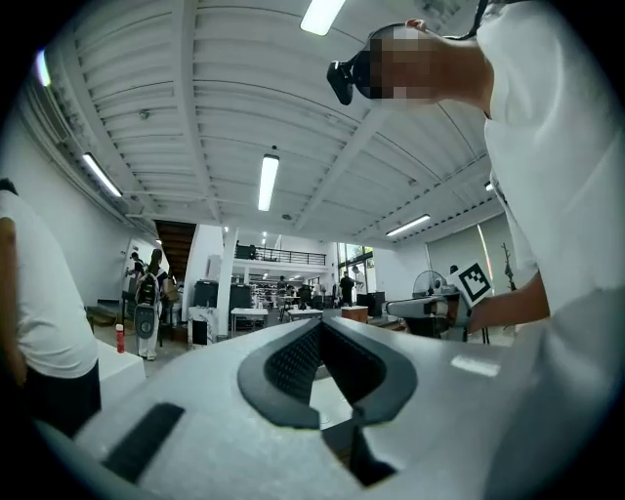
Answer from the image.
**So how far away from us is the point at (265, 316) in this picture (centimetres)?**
About 285 centimetres

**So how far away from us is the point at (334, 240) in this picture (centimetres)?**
About 423 centimetres

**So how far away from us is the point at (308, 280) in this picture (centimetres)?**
About 523 centimetres

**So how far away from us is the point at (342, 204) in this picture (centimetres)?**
About 298 centimetres

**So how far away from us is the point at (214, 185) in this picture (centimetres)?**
About 223 centimetres

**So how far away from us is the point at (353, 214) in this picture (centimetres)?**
About 333 centimetres

